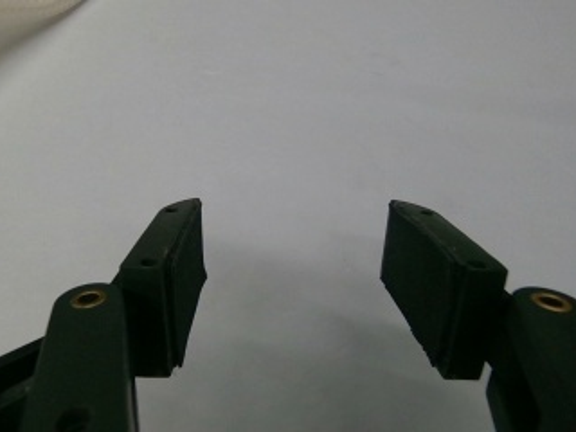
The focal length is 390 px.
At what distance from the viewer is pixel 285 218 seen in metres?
0.146

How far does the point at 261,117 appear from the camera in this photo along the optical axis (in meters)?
0.183

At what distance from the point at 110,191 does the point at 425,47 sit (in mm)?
179

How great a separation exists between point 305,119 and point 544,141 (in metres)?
0.101

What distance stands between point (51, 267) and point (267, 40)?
0.168 meters

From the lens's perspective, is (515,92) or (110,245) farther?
(515,92)

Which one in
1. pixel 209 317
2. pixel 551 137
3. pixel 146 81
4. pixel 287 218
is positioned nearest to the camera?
pixel 209 317

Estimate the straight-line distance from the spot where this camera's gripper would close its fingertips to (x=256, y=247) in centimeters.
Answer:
2.9

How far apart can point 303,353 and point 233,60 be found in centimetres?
16.4

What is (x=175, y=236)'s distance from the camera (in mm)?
80

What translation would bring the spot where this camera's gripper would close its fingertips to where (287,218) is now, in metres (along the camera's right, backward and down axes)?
(-0.001, -0.034, -0.005)

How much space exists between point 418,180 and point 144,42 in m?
0.179

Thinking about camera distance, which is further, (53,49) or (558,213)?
(53,49)

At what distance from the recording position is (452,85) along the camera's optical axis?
0.642ft

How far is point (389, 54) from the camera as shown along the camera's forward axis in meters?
0.213

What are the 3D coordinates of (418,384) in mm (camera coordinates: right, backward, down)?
(36, -111, 47)

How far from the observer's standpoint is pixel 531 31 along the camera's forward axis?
0.225m

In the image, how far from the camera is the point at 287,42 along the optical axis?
0.224 metres

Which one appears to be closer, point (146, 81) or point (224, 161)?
point (224, 161)

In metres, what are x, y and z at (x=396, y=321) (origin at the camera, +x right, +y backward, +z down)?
(0.033, -0.122, 0.032)

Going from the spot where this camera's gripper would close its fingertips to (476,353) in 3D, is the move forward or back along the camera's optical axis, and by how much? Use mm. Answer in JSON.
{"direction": "back", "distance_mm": 41}

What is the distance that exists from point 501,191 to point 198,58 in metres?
0.165

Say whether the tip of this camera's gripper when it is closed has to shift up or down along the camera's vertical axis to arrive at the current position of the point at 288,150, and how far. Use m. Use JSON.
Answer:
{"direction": "up", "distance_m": 0.035}

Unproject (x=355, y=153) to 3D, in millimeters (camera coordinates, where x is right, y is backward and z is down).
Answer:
(28, -167, -26)

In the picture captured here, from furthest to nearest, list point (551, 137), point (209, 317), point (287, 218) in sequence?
point (551, 137), point (287, 218), point (209, 317)

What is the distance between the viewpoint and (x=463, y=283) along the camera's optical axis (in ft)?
0.229

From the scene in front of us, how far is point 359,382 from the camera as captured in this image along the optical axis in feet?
0.363
